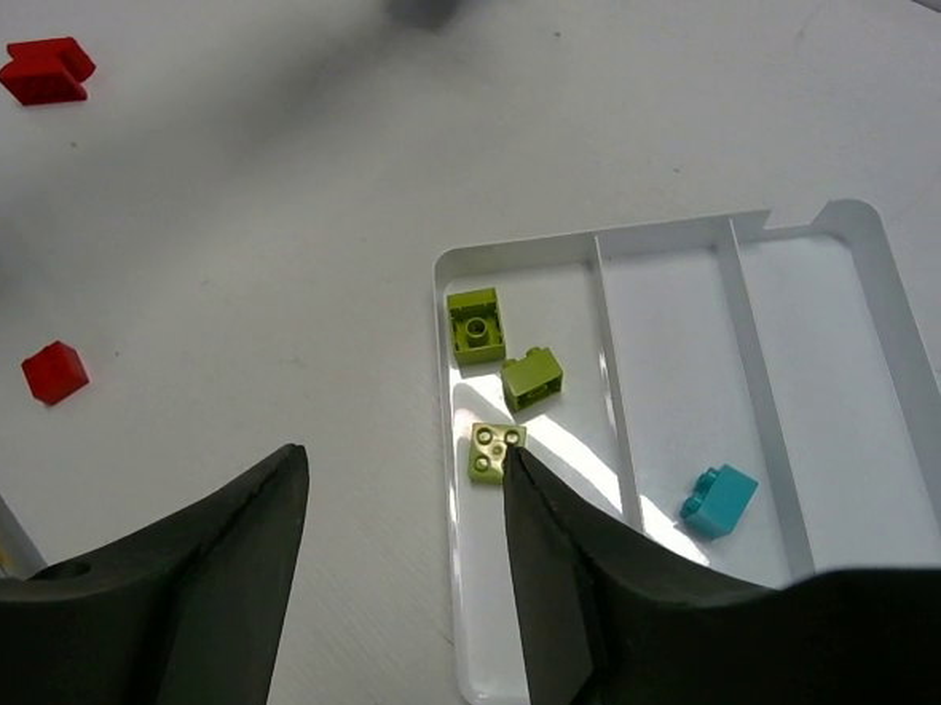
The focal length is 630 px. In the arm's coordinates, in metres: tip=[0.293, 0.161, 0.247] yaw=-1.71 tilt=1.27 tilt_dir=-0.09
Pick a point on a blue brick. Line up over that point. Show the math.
Blue brick: at (723, 493)
Going straight down, the gripper lands at: (477, 566)
Offset right in the picture ~ 0.131 m
Offset up in the picture ~ 0.032 m
Picture right, in the arm's axes = (cos(yaw), sin(yaw)) = (cos(-1.71), sin(-1.71)) = (-0.139, -0.990)
Picture up, in the arm's axes = (-sin(yaw), cos(yaw)) = (0.990, -0.139)
Move = offset right * picture right + offset up * picture up = 0.131 * (-0.139, -0.990) + 0.032 * (0.990, -0.139) = (0.013, -0.134) m
Target = tip + move = (0.293, 0.161) + (0.013, -0.134) = (0.306, 0.027) m
Distance to move = sqrt(0.013**2 + (-0.134)**2) = 0.135 m
Already lined up (within 0.02 m)? 0.135 >= 0.02, so no
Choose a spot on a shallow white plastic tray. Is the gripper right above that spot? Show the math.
Shallow white plastic tray: at (723, 338)
Going straight down, the gripper lands at: (477, 566)
Offset right in the picture ~ 0.154 m
Offset up in the picture ~ 0.134 m
Picture right, in the arm's axes = (cos(yaw), sin(yaw)) = (cos(-1.71), sin(-1.71)) = (-0.139, -0.990)
Picture up, in the arm's axes = (-sin(yaw), cos(yaw)) = (0.990, -0.139)
Move = offset right * picture right + offset up * picture up = 0.154 * (-0.139, -0.990) + 0.134 * (0.990, -0.139) = (0.111, -0.171) m
Target = tip + move = (0.293, 0.161) + (0.111, -0.171) = (0.404, -0.010) m
Distance to move = sqrt(0.111**2 + (-0.171)**2) = 0.204 m
Lined up (within 0.02 m)? 0.204 >= 0.02, so no
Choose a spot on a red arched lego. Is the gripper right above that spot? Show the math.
Red arched lego: at (56, 374)
Going straight down, the gripper lands at: (477, 566)
Offset right in the picture ~ -0.290 m
Offset up in the picture ~ 0.128 m
Picture right, in the arm's axes = (cos(yaw), sin(yaw)) = (cos(-1.71), sin(-1.71)) = (-0.139, -0.990)
Picture up, in the arm's axes = (-sin(yaw), cos(yaw)) = (0.990, -0.139)
Move = offset right * picture right + offset up * picture up = -0.290 * (-0.139, -0.990) + 0.128 * (0.990, -0.139) = (0.167, 0.269) m
Target = tip + move = (0.293, 0.161) + (0.167, 0.269) = (0.460, 0.430) m
Distance to move = sqrt(0.167**2 + 0.269**2) = 0.317 m
Lined up (within 0.02 m)? 0.317 >= 0.02, so no
